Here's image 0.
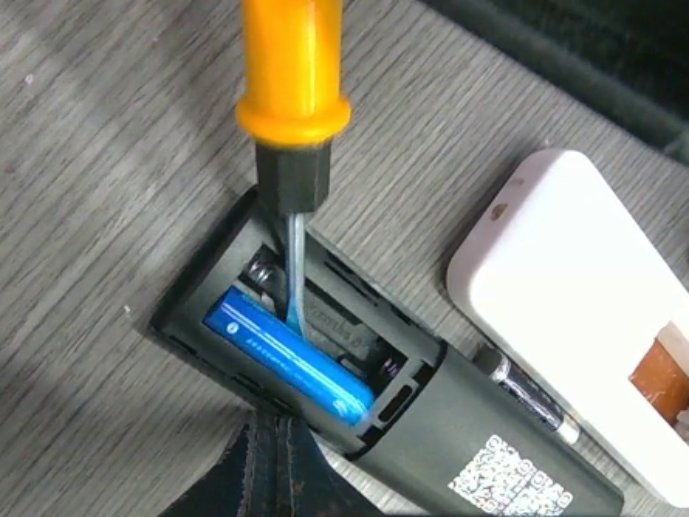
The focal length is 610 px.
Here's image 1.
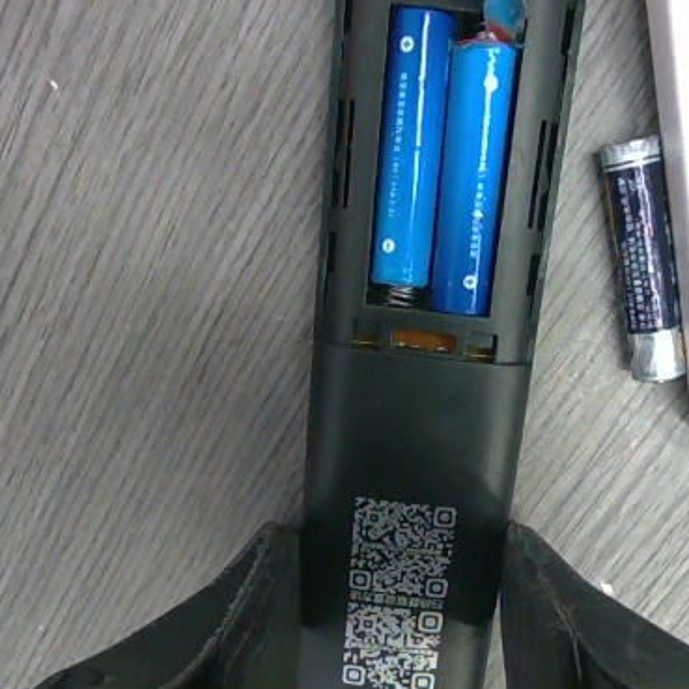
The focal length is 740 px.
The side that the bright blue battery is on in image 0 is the left.
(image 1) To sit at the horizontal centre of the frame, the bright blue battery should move left.
